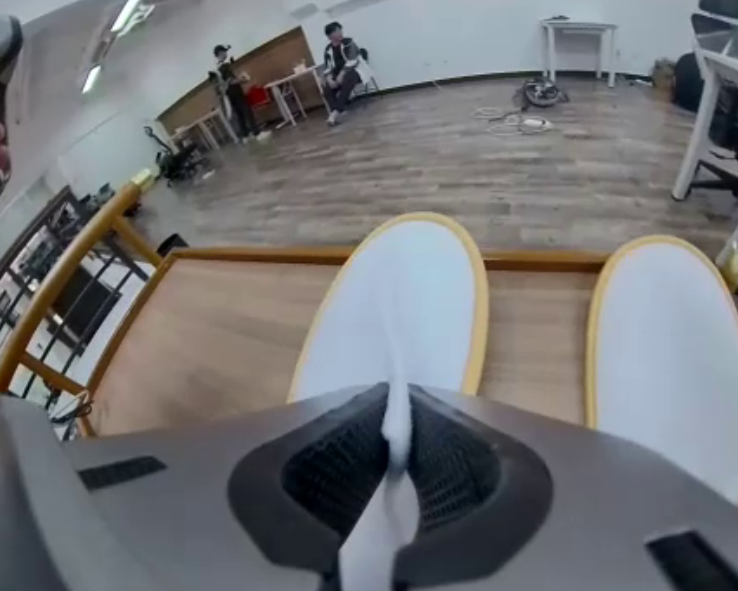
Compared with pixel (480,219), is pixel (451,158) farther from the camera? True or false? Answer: true
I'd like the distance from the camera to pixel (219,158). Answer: 13.2 feet
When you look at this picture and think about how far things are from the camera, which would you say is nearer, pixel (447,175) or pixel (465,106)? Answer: pixel (447,175)
